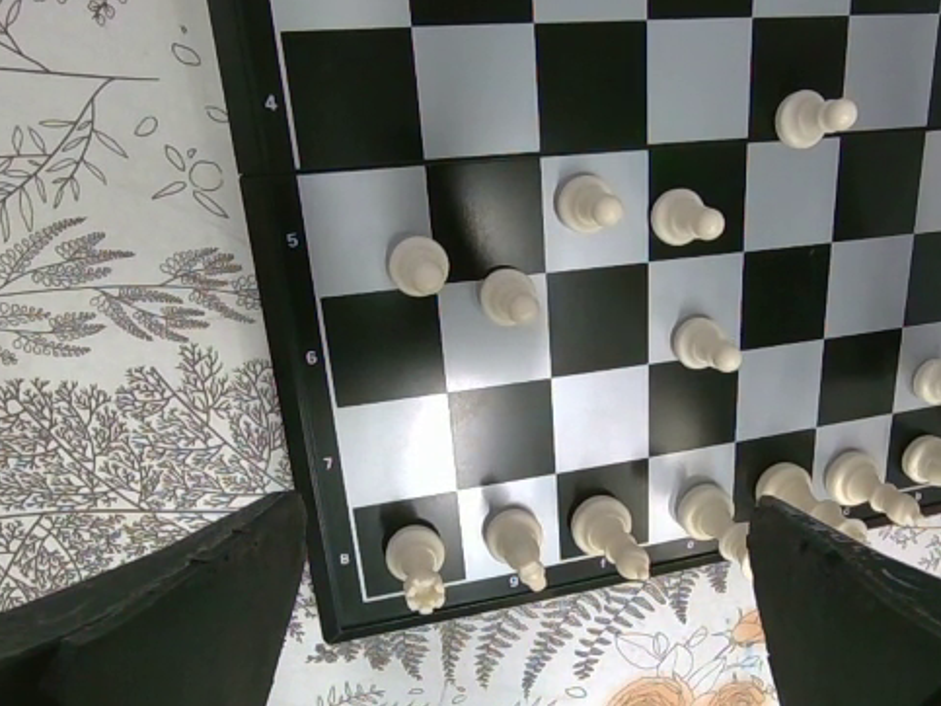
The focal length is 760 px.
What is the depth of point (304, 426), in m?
0.214
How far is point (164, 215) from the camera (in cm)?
20.1
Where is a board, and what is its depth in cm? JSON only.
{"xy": [421, 84], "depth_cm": 19.3}
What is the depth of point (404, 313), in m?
0.211
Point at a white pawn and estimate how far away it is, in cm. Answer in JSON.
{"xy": [680, 221], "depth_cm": 21.4}
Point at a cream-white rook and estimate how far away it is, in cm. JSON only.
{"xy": [587, 205], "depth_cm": 20.4}
